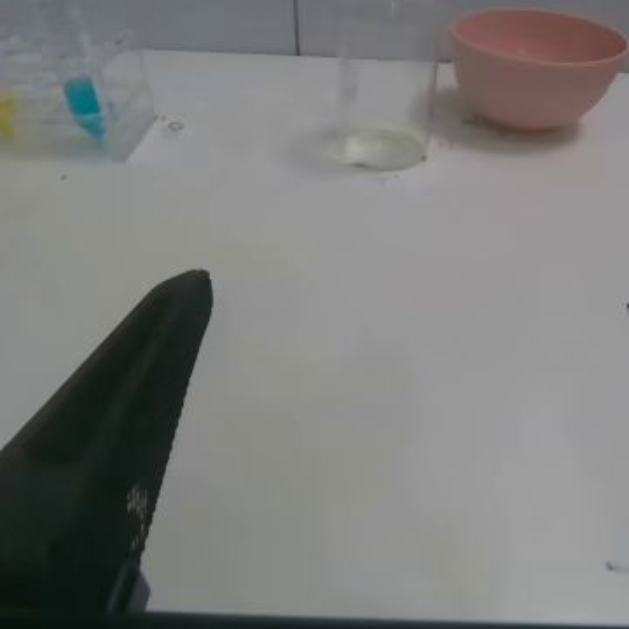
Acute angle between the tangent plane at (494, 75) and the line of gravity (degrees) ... 18
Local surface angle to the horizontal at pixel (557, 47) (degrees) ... 67
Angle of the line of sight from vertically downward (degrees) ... 48
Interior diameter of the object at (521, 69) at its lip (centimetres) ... 14.2
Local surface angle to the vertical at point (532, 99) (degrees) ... 20
